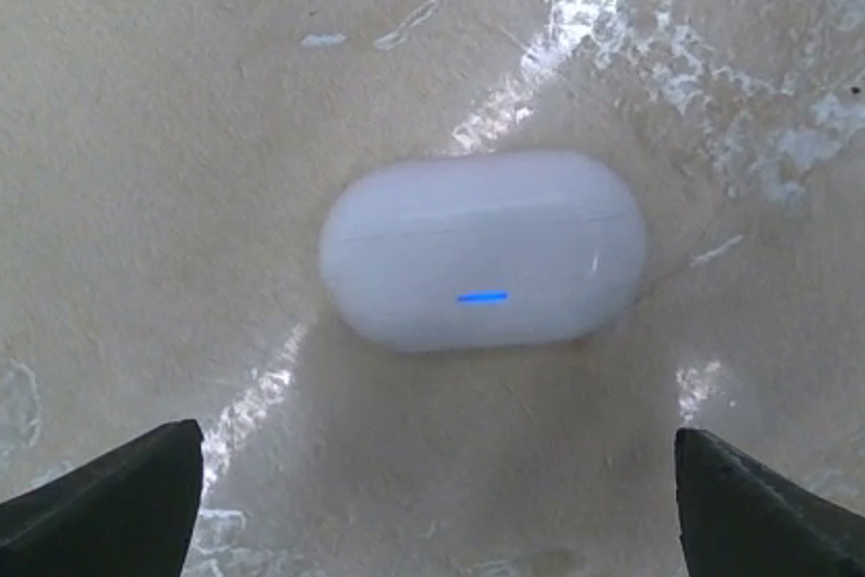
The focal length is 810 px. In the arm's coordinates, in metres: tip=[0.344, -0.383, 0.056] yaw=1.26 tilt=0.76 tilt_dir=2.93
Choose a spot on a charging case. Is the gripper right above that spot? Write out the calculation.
Charging case: pixel (496, 248)
Where the gripper would land: (458, 396)
Gap right in the picture ≈ 0.010 m
Gap up in the picture ≈ 0.035 m
Picture right, in the arm's axes = (cos(yaw), sin(yaw)) = (cos(1.26), sin(1.26)) = (0.306, 0.952)
Picture up, in the arm's axes = (-sin(yaw), cos(yaw)) = (-0.952, 0.306)
Move = gap right · picture right + gap up · picture up = 0.010 · (0.306, 0.952) + 0.035 · (-0.952, 0.306) = (-0.030, 0.020) m
New position = tip + move = (0.344, -0.383) + (-0.030, 0.020) = (0.314, -0.363) m
Length of the move = √((-0.030)² + 0.020²) = 0.036 m
Lined up (within 0.02 m)? 0.036 ≥ 0.02, so no
